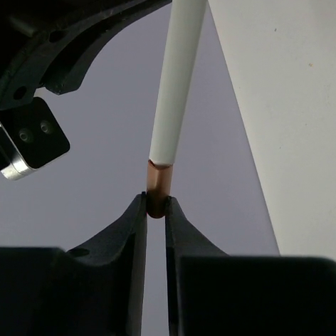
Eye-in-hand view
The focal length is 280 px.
### Jaw opening for the brownish-red cap located at (158,187)? Tell me briefly.
The true width of the brownish-red cap located at (158,187) is 11 mm.

